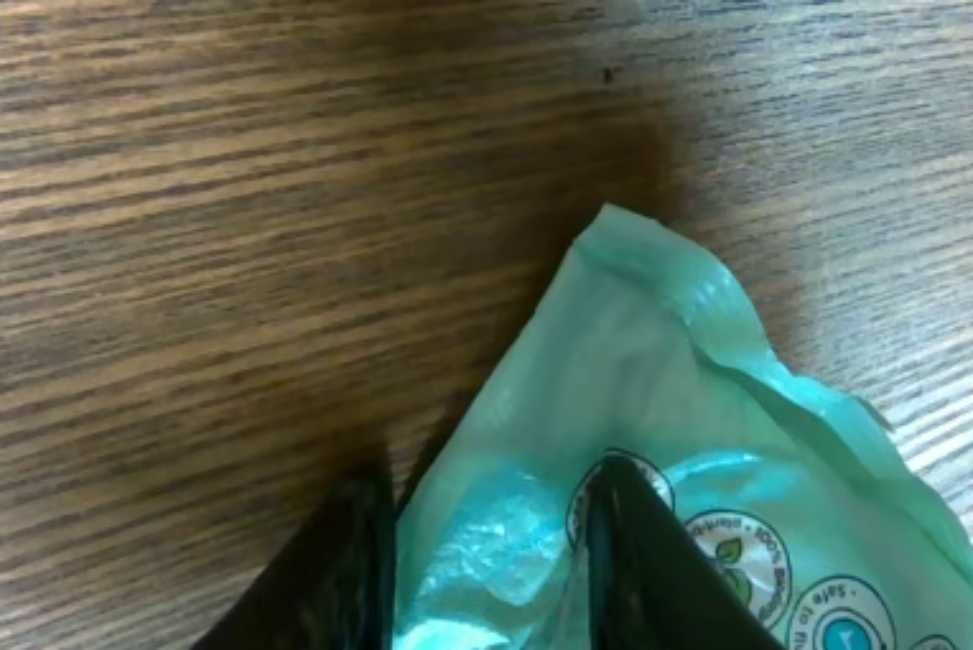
What about the teal packet, within 1.1 centimetres of the jaw tips?
nope
